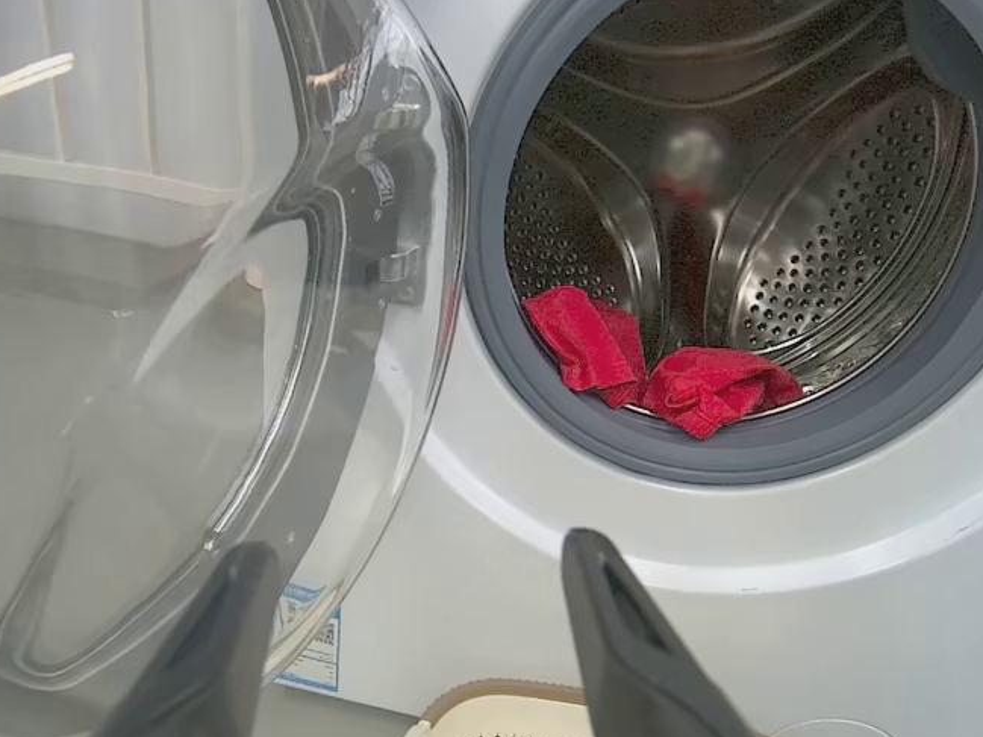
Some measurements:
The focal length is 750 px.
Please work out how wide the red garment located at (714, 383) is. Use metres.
Approx. 0.087 metres
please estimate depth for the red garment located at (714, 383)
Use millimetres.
Approx. 511 millimetres
